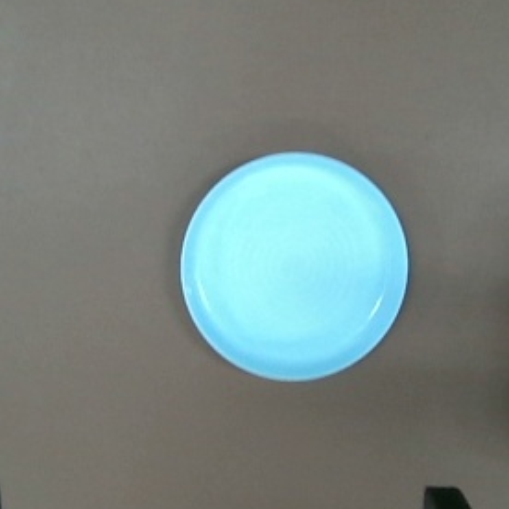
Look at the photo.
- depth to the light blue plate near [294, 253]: 59.9 cm.
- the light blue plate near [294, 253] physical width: 18.5 cm.
